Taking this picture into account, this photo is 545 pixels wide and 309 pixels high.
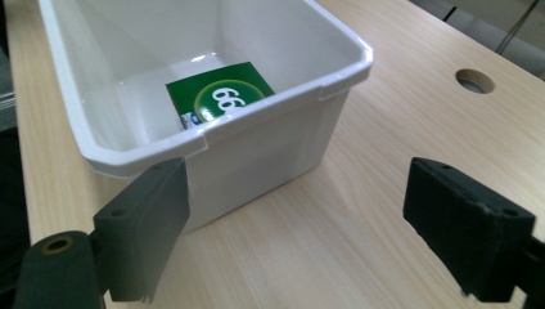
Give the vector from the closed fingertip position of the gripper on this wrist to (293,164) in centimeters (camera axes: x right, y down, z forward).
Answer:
(1.0, -0.1, 12.0)

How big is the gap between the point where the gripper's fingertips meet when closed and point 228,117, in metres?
0.050

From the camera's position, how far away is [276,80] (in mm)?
288

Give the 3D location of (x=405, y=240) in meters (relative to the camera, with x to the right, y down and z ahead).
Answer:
(0.113, 0.071, 0.234)

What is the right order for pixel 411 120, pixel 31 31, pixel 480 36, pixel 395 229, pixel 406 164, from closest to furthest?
pixel 395 229, pixel 406 164, pixel 411 120, pixel 31 31, pixel 480 36

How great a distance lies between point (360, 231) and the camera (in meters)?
0.237

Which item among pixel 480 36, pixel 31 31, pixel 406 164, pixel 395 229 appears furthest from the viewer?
pixel 480 36

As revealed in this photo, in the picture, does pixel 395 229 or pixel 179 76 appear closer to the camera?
pixel 395 229

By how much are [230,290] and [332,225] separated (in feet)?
0.318

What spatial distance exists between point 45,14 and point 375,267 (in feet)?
0.995

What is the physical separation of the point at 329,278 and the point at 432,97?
9.86 inches

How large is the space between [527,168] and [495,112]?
75mm

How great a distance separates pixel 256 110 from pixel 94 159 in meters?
0.078

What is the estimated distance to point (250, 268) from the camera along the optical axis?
0.714 ft

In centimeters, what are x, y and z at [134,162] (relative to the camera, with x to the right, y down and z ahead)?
(-6.1, 0.3, 12.4)

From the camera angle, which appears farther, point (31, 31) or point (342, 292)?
point (31, 31)

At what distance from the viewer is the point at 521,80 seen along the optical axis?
354 millimetres

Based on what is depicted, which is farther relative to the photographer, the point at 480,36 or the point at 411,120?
the point at 480,36

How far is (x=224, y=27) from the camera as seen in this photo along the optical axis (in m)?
0.342

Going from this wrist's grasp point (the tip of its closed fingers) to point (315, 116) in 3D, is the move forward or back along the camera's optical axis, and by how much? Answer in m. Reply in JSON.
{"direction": "forward", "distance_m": 0.077}

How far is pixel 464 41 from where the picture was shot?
398 millimetres

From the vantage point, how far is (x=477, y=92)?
348mm

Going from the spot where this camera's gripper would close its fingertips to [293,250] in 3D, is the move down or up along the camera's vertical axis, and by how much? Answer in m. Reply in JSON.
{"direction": "down", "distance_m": 0.069}

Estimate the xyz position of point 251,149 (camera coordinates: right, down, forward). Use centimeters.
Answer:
(-1.3, -0.3, 17.7)

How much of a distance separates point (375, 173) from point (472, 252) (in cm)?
20.6

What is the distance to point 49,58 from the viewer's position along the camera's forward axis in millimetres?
356

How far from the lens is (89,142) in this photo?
4.99 inches
